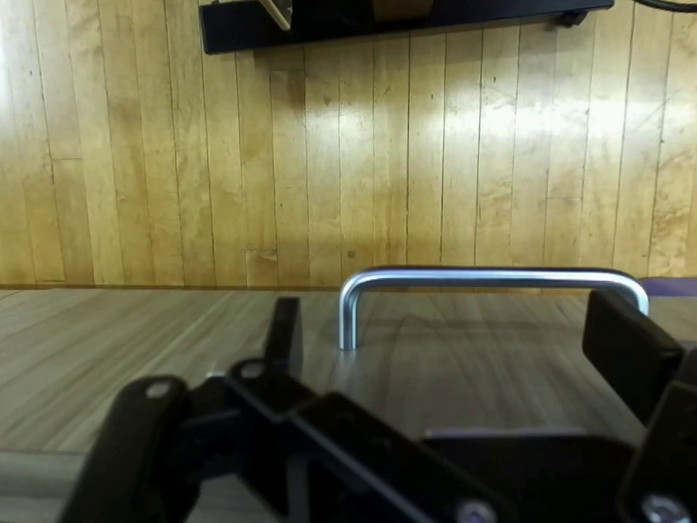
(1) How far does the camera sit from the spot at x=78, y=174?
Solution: Around 89.0 centimeters.
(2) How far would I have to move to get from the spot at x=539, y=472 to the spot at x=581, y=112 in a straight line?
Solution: Around 84.4 centimeters.
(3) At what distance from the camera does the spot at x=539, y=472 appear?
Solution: Around 8.9 centimeters.
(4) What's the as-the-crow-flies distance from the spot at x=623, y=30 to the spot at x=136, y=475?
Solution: Around 91.6 centimeters.
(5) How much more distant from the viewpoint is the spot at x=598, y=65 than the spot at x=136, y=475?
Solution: Around 72.2 centimeters.
